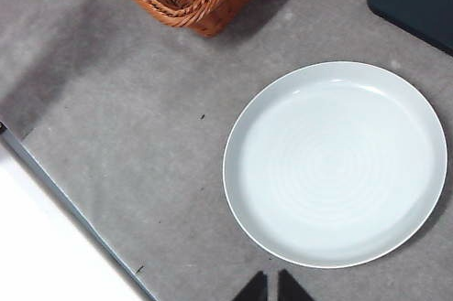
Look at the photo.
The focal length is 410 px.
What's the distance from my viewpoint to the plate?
About 36.1 centimeters
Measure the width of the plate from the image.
About 18.5 centimeters
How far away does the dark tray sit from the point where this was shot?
About 38.7 centimeters
